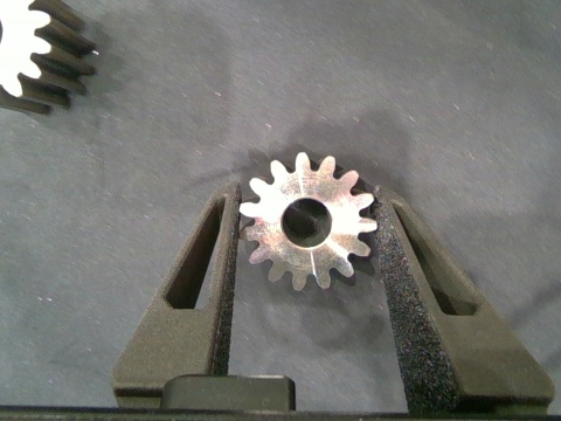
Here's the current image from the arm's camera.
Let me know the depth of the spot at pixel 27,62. 10.9 cm
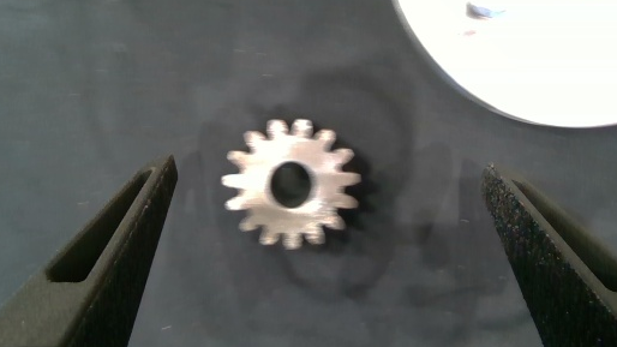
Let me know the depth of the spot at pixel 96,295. 7.1 cm
